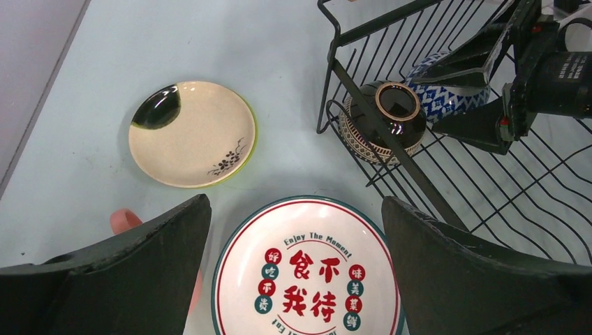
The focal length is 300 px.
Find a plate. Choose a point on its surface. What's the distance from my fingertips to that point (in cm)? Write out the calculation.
Where the fingertips would meet: at (293, 204), depth ≈ 14.9 cm
Plate: at (192, 127), depth ≈ 39.3 cm
Forward = object depth − fingertip depth = 39.3 − 14.9 = 24.4 cm
Right of the fingertips ≈ -13.6 cm
Down from the fingertips ≈ -7.1 cm
Distance = √(forward² + right² + down²) = √(24.4² + (-13.6)² + (-7.1)²) = 28.8 cm
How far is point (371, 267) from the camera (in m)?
0.335
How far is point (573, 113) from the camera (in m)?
0.264
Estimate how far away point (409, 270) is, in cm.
11.2
